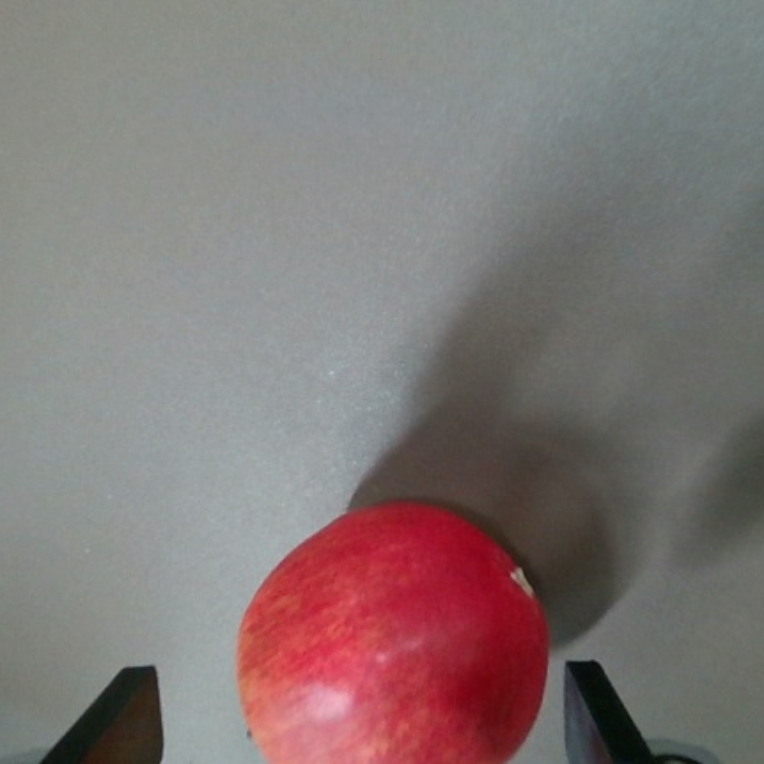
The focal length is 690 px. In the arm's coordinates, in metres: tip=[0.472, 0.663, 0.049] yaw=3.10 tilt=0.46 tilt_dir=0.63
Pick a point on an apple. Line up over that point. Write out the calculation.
Apple: at (392, 646)
Where the gripper would land: (365, 677)
Error right in the picture ≈ 0.013 m
Error up in the picture ≈ 0.025 m
Picture right, in the arm's axes = (cos(yaw), sin(yaw)) = (cos(3.10), sin(3.10)) = (-0.999, 0.042)
Picture up, in the arm's axes = (-sin(yaw), cos(yaw)) = (-0.042, -0.999)
Move = error right × picture right + error up × picture up = 0.013 × (-0.999, 0.042) + 0.025 × (-0.042, -0.999) = (-0.014, -0.024) m
Target = tip + move = (0.472, 0.663) + (-0.014, -0.024) = (0.458, 0.639) m
Distance to move = √((-0.014)² + (-0.024)²) = 0.028 m
Lined up before the move (within 0.02 m)? 0.028 ≥ 0.02, so no
